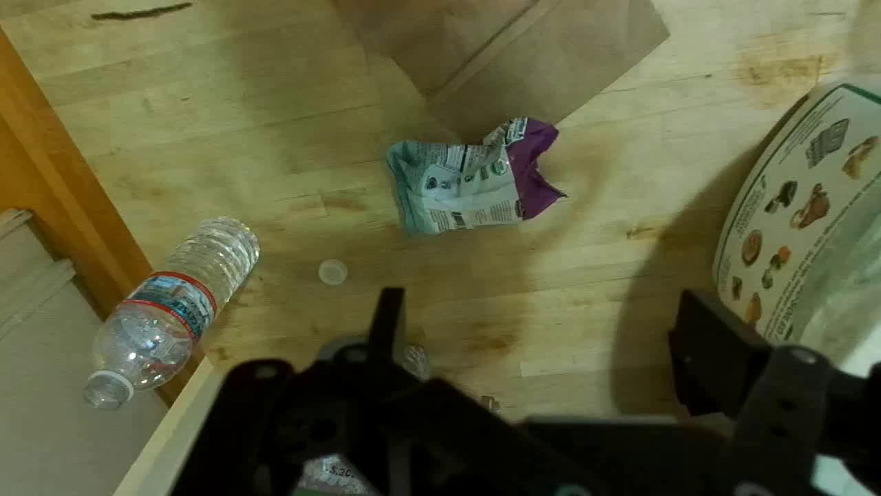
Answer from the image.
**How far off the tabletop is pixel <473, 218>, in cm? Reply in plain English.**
Relative to the tabletop, the height of pixel <473, 218> is 5.5 cm.

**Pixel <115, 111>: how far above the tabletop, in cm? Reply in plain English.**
Pixel <115, 111> is 0.0 cm above the tabletop.

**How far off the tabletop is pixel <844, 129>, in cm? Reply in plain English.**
Relative to the tabletop, the height of pixel <844, 129> is 7.1 cm.

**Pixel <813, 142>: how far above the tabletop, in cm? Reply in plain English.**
Measured up from the tabletop, pixel <813, 142> is at 5.6 cm.

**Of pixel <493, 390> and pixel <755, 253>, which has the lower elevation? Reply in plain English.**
The one that's lower is pixel <493, 390>.

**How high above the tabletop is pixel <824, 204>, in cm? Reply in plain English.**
Measured up from the tabletop, pixel <824, 204> is at 10.7 cm.

